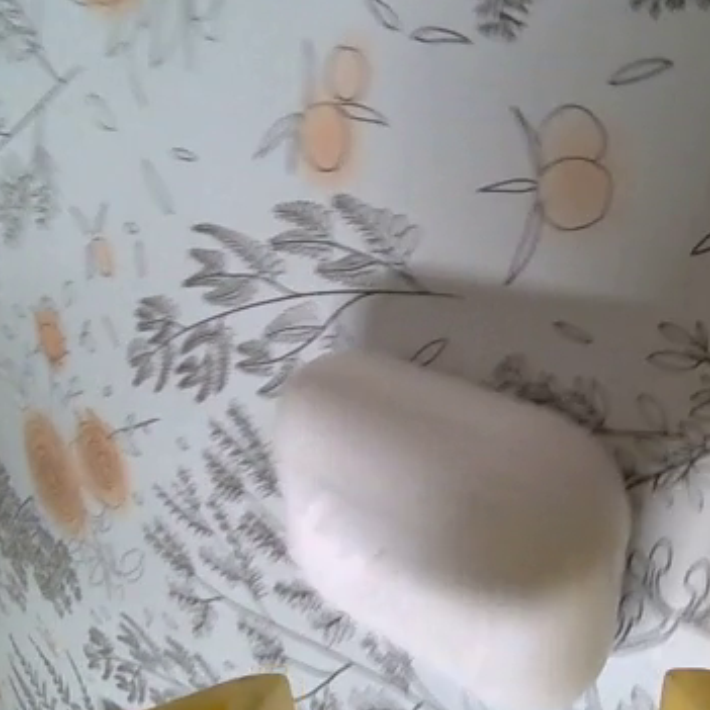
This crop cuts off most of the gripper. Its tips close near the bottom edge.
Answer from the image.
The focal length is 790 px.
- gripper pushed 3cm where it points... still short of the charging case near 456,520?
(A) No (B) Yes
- A
